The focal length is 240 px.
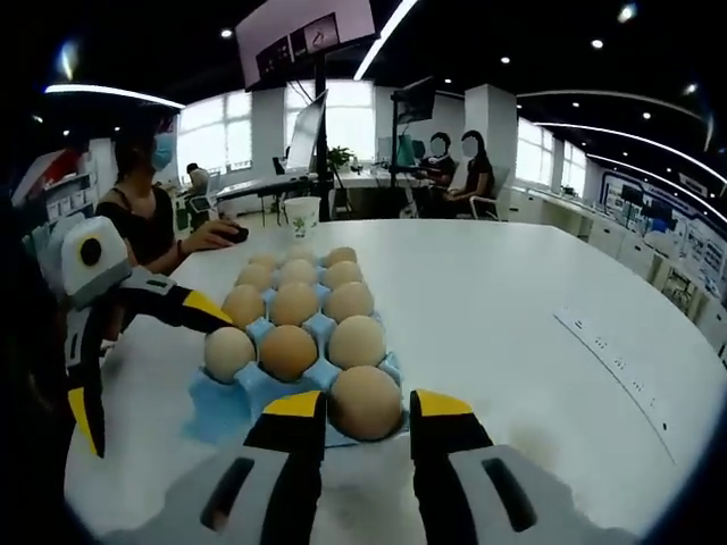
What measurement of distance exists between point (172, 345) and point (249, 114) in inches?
192.05

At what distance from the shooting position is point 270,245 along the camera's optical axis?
440 mm

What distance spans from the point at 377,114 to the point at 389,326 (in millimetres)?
4566

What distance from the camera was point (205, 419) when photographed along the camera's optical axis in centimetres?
10.4

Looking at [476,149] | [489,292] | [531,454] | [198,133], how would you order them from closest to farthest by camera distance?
[531,454], [489,292], [476,149], [198,133]

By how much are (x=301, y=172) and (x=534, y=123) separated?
6.289 m

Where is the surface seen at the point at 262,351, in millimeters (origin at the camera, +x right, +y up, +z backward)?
(-68, -45, -141)

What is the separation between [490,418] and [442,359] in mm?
70

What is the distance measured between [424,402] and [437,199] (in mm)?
2225

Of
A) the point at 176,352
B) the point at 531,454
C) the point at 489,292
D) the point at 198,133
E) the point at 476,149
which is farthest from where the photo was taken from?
the point at 198,133

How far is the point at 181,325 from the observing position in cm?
14.8

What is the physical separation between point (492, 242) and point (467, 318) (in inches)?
12.67

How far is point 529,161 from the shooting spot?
4.226 meters

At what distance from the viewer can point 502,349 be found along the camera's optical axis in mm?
201

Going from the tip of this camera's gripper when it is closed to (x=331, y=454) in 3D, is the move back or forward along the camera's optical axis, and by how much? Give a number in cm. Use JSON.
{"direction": "back", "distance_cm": 3.4}

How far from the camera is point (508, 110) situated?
2.807m

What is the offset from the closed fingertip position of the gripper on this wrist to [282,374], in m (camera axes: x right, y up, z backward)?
(-0.065, -0.003, -0.009)

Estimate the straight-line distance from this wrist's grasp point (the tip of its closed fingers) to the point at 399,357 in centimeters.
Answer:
7.4

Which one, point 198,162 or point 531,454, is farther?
point 198,162

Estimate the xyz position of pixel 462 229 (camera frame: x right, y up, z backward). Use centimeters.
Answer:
(24.0, 13.0, -56.5)

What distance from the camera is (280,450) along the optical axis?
5.5cm

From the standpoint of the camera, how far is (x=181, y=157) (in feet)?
10.565

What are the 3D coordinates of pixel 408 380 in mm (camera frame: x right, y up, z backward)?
(32, -78, -175)

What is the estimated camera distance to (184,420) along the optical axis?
4.69 inches

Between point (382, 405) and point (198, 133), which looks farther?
point (198, 133)

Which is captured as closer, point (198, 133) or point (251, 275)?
point (251, 275)

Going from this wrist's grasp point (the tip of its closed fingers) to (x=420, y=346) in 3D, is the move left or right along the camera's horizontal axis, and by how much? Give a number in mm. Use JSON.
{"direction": "right", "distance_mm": 37}
